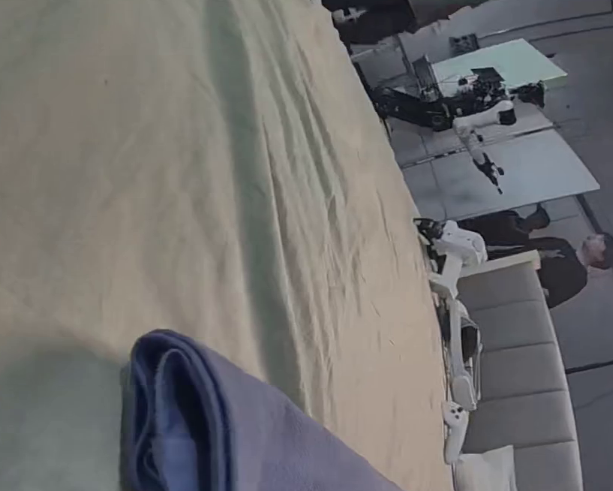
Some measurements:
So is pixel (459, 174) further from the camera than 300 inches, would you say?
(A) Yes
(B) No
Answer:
B
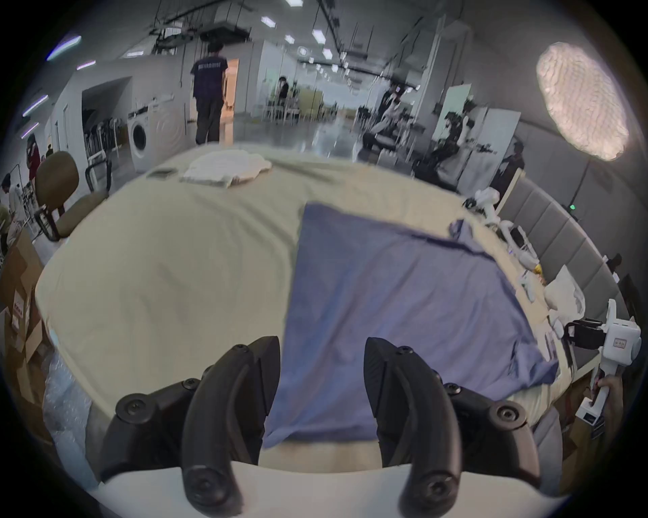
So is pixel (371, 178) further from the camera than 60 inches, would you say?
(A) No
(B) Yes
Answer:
A
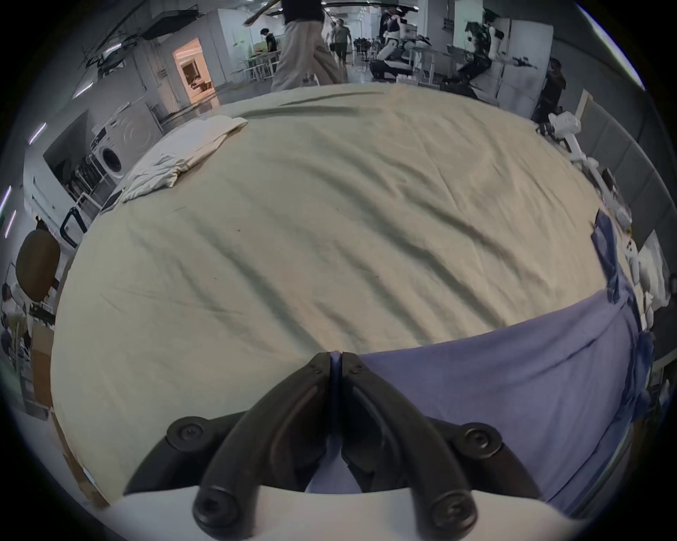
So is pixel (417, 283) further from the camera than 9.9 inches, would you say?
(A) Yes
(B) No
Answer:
B
